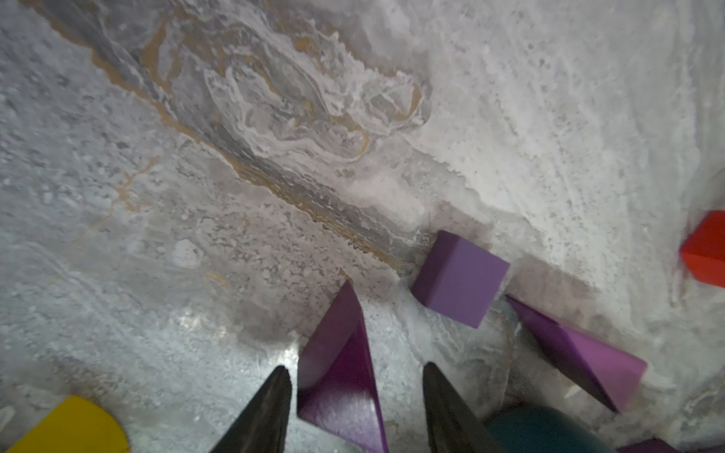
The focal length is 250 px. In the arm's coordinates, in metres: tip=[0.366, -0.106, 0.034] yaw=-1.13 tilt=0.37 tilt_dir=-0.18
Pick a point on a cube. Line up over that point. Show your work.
Cube: at (459, 279)
Spot straight below the gripper: (356, 375)
Error right in the image ≈ 0.043 m
Error up in the image ≈ 0.031 m
Image right, in the arm's axes = (cos(yaw), sin(yaw)) = (cos(-1.13), sin(-1.13)) = (0.427, -0.904)
Image up, in the arm's axes = (-sin(yaw), cos(yaw)) = (0.904, 0.427)
Move = error right · image right + error up · image up = 0.043 · (0.427, -0.904) + 0.031 · (0.904, 0.427) = (0.046, -0.026) m
Goal = tip + move = (0.366, -0.106) + (0.046, -0.026) = (0.412, -0.132) m
Length of the move = √(0.046² + (-0.026)²) = 0.053 m
Lined up already (within 0.02 m)? 0.053 ≥ 0.02, so no
